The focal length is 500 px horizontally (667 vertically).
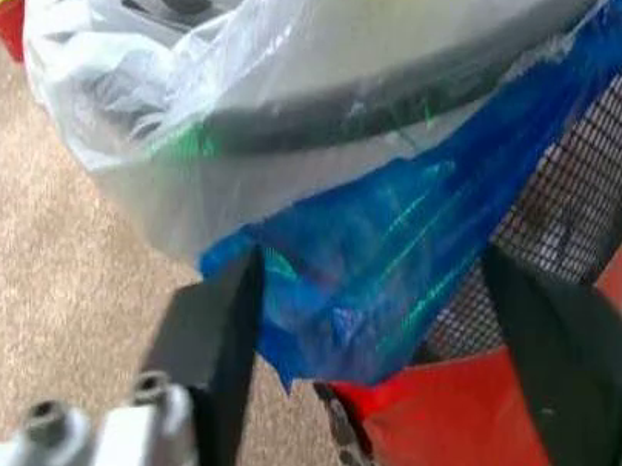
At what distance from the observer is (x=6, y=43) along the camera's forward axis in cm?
88.2

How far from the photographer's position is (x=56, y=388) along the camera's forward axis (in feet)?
1.55

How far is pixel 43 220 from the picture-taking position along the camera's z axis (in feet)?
2.04

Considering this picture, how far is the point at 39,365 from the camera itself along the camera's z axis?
49.7 centimetres

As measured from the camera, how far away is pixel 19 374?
0.50 meters

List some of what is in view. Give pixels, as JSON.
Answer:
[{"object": "garbage bag", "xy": [388, 233]}]

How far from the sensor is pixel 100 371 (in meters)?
0.46

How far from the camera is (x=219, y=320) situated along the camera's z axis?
10.0 centimetres
